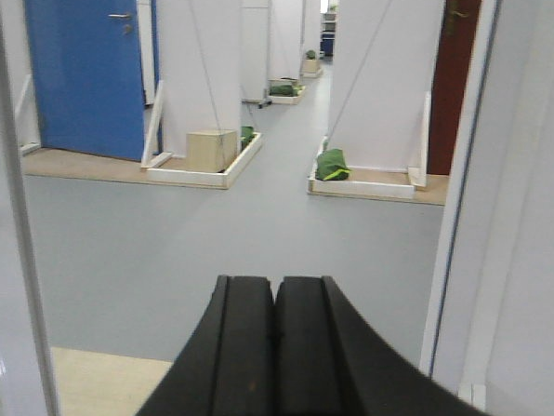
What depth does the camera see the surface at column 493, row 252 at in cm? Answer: 51 cm
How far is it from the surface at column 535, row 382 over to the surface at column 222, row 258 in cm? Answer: 159 cm
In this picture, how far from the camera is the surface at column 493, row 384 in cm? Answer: 57 cm
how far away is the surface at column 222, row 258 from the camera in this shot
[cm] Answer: 205 cm
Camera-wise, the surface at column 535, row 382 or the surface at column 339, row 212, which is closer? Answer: the surface at column 535, row 382
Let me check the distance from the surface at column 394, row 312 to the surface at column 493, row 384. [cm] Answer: 118 cm
